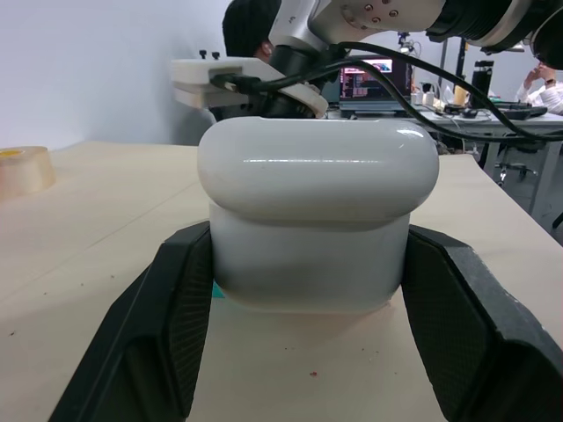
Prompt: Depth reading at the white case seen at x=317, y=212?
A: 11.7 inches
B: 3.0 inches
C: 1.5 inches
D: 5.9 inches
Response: B

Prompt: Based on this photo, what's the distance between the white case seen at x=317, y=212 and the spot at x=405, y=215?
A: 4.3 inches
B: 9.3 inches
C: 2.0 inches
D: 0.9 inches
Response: D

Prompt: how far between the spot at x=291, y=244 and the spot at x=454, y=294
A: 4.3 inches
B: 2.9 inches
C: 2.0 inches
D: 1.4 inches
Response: D

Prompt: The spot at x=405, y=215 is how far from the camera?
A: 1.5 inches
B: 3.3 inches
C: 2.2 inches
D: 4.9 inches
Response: B

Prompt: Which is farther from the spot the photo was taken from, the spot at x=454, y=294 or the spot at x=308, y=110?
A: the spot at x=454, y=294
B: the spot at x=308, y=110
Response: B

